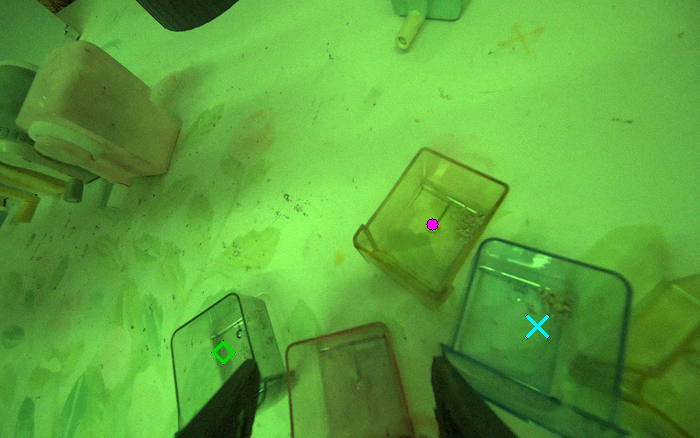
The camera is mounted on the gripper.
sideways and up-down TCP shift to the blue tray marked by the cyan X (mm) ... 88 to the right and 1 up
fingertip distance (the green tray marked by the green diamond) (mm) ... 102
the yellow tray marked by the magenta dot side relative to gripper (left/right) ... right
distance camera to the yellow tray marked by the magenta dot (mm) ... 139
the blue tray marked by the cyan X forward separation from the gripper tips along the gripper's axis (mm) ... 20
